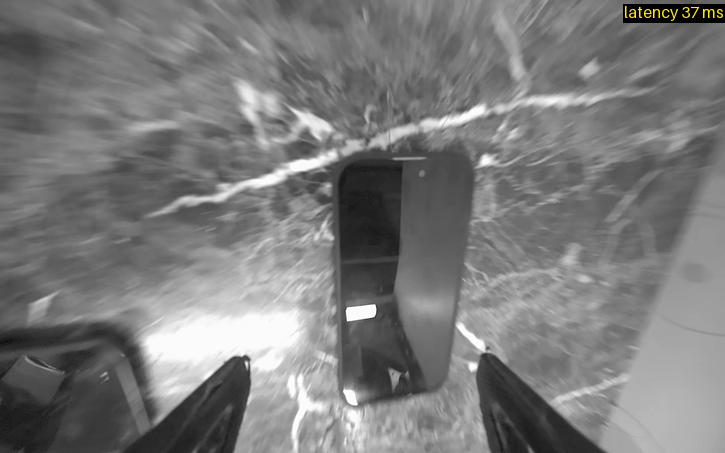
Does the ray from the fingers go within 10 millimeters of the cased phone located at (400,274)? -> nope
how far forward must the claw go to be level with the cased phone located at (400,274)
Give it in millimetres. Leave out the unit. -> 57
